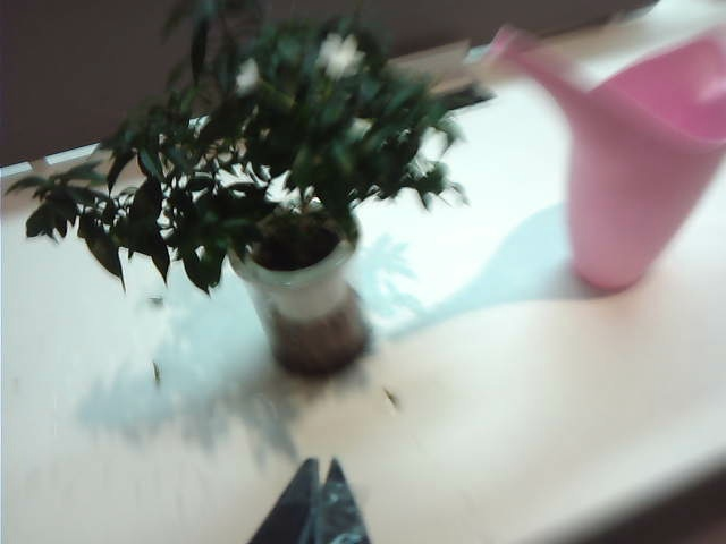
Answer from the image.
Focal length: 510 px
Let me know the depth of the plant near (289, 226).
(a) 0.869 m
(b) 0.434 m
b

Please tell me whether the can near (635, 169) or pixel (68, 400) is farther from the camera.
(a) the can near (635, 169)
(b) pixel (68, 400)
b

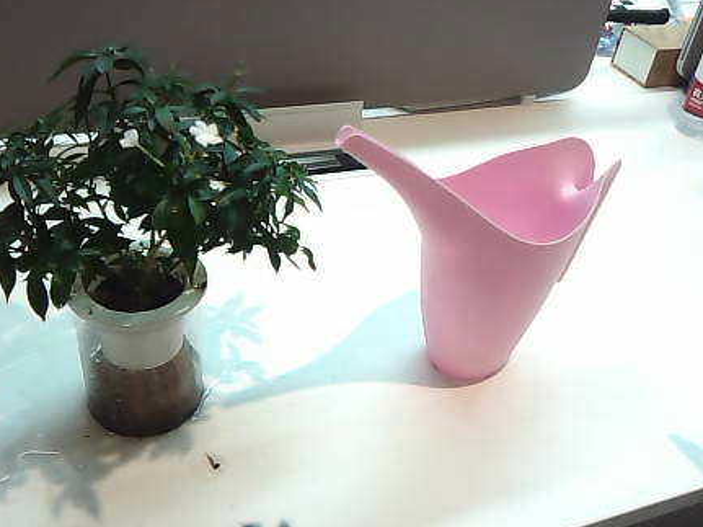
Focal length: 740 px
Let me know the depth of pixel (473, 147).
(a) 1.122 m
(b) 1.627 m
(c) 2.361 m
a

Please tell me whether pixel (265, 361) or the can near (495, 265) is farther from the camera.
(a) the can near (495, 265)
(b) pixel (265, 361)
b

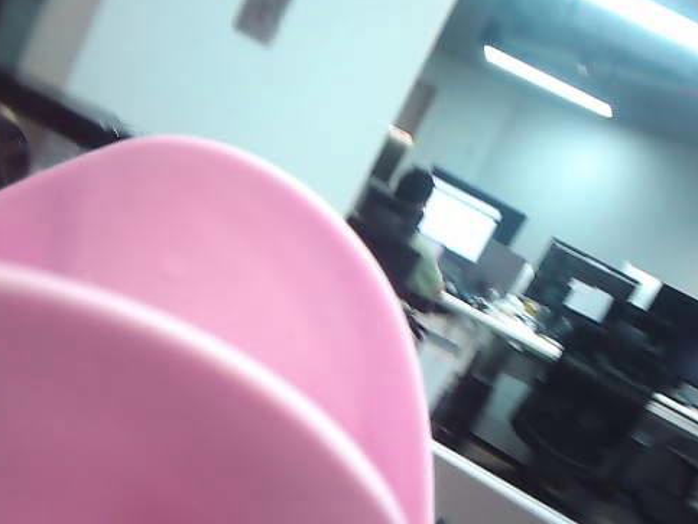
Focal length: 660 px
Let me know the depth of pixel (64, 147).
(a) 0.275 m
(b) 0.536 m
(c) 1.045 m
c

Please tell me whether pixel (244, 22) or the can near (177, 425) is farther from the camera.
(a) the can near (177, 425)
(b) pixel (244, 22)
b

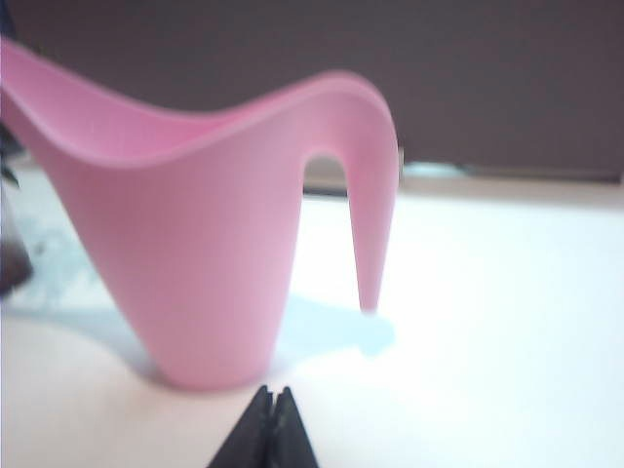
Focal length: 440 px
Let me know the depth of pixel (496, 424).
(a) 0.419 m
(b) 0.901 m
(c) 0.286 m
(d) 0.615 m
c

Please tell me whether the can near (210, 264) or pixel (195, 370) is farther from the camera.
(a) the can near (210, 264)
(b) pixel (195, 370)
b

